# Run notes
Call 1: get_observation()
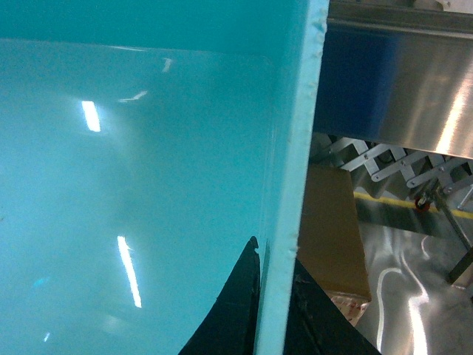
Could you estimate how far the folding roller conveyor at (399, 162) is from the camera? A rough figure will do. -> about 95 centimeters
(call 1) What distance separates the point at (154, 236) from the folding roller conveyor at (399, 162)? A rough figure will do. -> about 97 centimeters
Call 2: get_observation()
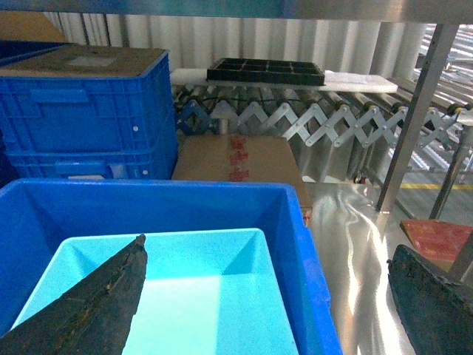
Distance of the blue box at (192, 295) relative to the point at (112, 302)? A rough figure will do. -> about 45 centimeters
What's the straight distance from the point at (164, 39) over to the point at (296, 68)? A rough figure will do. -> about 73 centimeters
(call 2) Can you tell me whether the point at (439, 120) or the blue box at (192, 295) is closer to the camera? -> the blue box at (192, 295)
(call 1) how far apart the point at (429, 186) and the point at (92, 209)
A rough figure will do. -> about 110 centimeters
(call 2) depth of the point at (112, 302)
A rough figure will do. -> about 8 centimeters
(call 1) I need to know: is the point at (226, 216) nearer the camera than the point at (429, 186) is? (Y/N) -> Y
